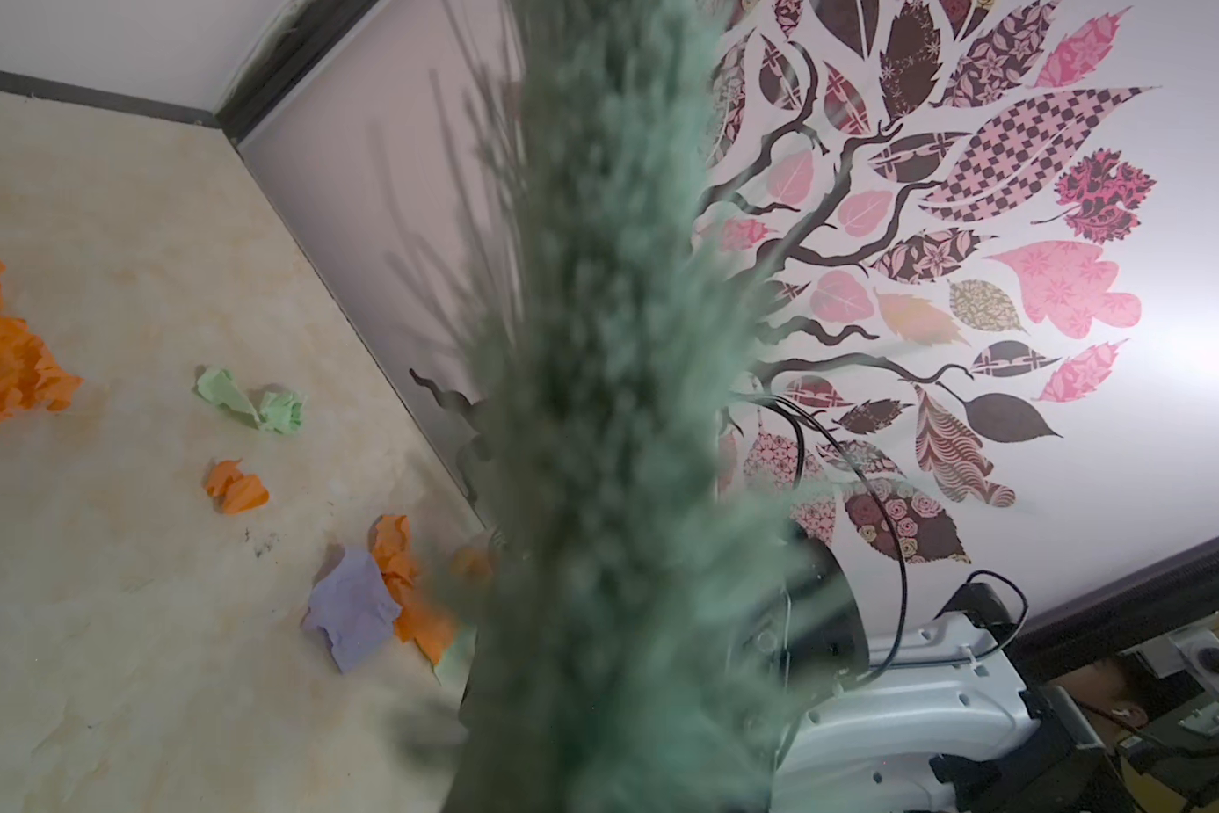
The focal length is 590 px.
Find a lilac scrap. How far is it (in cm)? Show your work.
Position in the image: (350, 608)
Edges: (325, 577), (381, 643)
Apparent size = √((381 − 325)² + (643 − 577)²) = 87 px
Actual size ≈ 6.8 cm
Depth = focal length × actual size / apparent size = 590 × 6.8 / 87 = 46.1 cm
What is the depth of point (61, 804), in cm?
29.2
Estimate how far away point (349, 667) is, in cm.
46.0
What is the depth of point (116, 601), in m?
0.357
